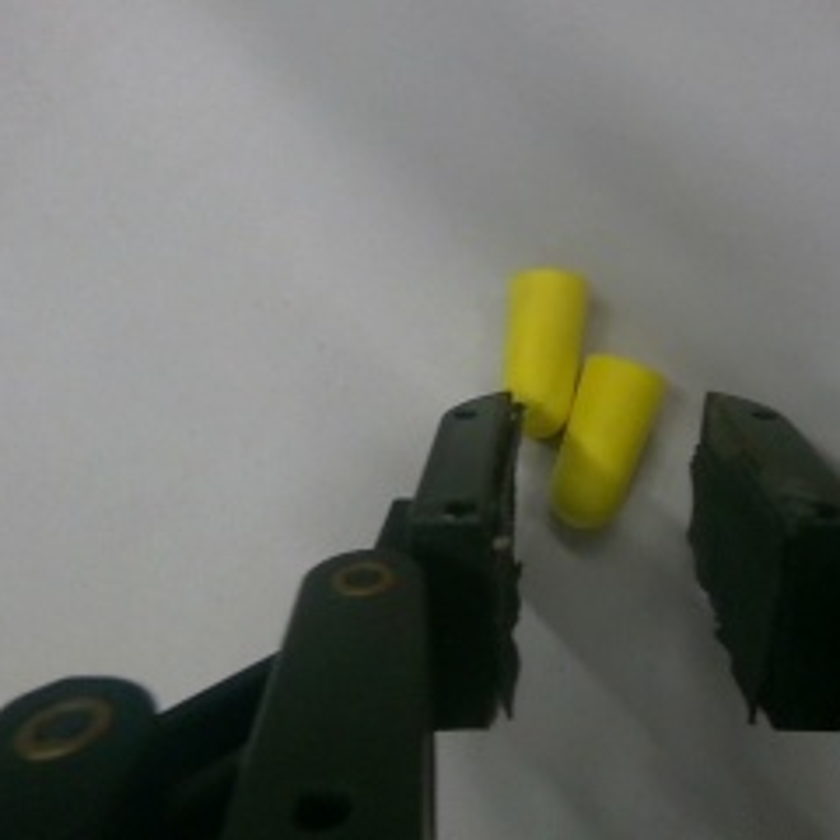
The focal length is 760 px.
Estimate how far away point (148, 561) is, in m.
0.116
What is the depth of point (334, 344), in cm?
12.3
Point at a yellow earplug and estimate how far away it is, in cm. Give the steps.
Location: (621, 390)
Edges: (575, 526), (630, 360)
Apparent span = sqrt((630 - 575)**2 + (526 - 360)**2) = 175 px
Physical span ~ 2.5 cm
Depth = focal length * physical span / apparent span = 760 * 2.5 / 175 = 10.9 cm
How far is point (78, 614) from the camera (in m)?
0.115
